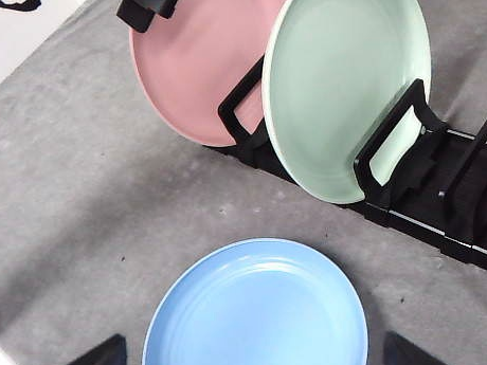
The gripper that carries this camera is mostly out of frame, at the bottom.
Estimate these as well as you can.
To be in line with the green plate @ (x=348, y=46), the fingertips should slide 0.083 meters right.
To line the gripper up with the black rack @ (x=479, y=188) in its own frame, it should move 0.194 meters right and 0.041 meters down.
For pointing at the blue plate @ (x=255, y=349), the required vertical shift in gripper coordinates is down.
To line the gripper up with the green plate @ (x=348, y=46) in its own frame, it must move 0.074 meters up.
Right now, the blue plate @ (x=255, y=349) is 0.302 meters from the gripper tips.
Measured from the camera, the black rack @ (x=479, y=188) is 0.413 meters away.
